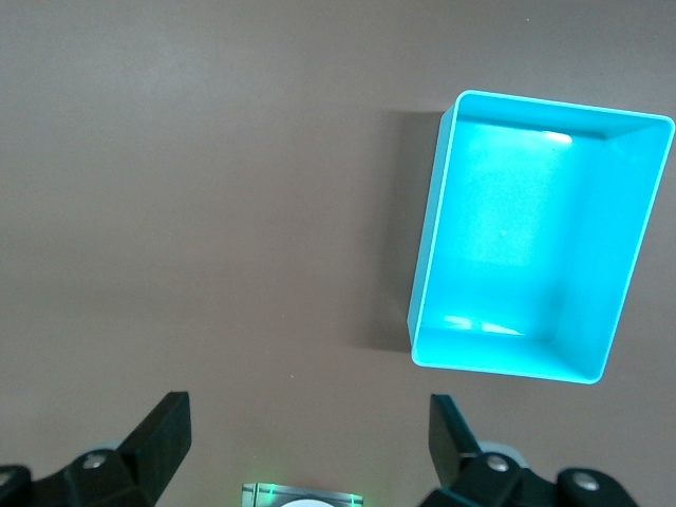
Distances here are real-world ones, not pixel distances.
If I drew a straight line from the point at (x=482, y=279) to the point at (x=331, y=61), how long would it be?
35.5 centimetres
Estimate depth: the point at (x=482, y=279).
57.4 centimetres
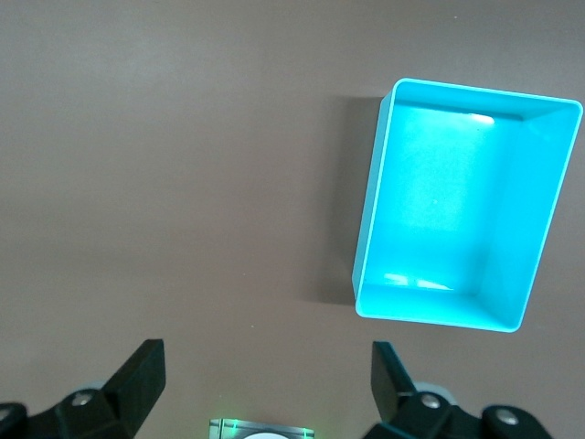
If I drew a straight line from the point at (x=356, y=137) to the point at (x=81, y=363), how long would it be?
61.6 centimetres
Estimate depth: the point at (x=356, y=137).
54.2 centimetres
